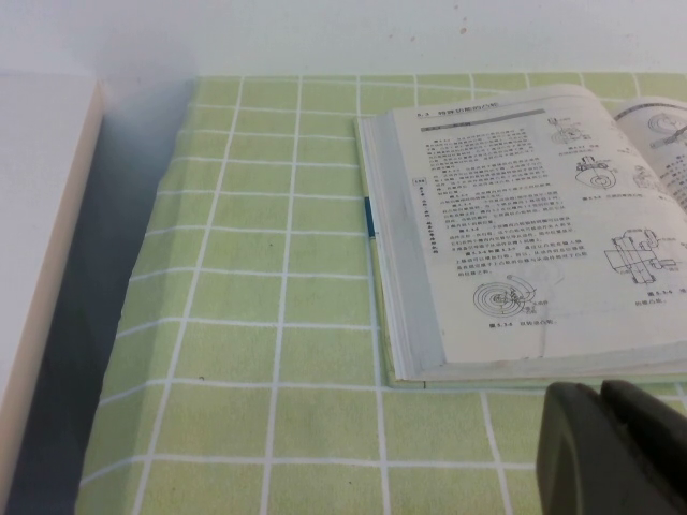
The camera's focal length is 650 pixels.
Input: how far is the surface at (661, 134) from the surface at (553, 226) in real life
Answer in millimeters.
Output: 165
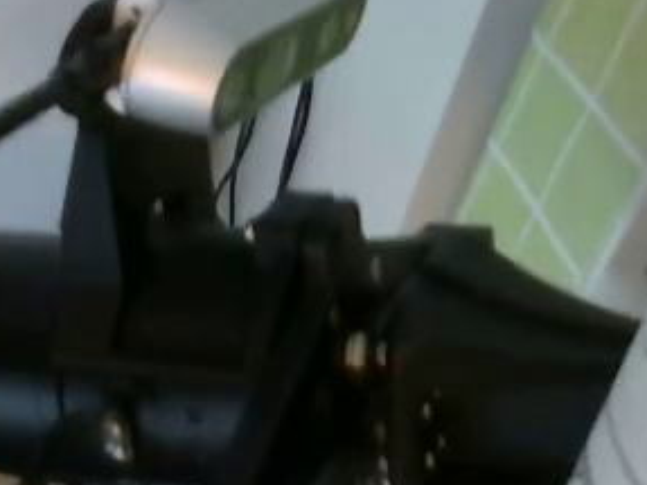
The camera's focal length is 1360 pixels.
Input: how far is the surface at (618, 303) from the surface at (145, 287) in real life
Answer in millimeters.
Output: 138
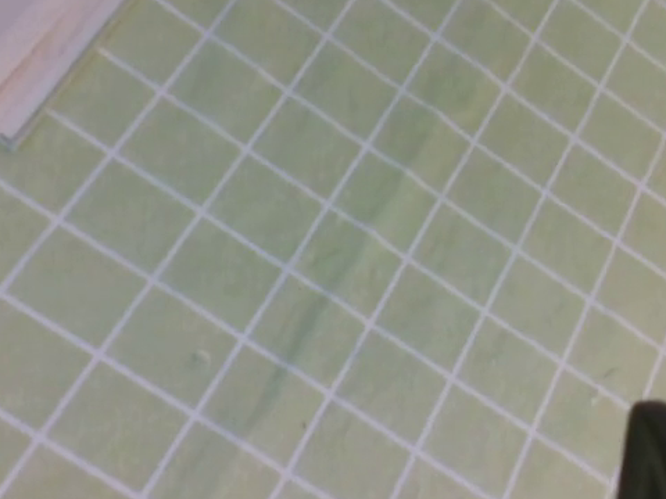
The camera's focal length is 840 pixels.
Input: how far is the surface at (311, 51) from the surface at (206, 67) in real life
Answer in millimeters.
Output: 55
